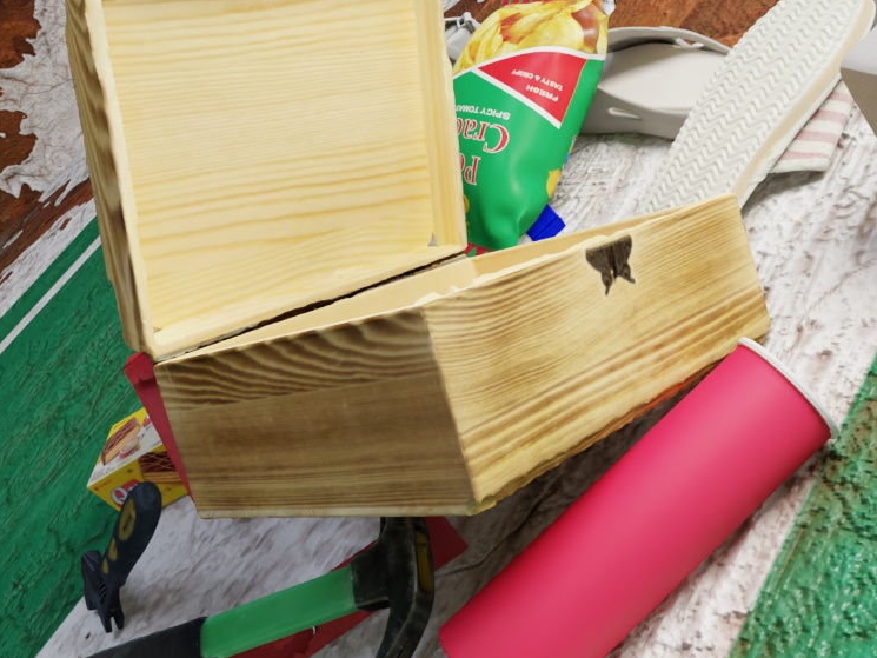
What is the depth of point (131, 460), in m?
0.972
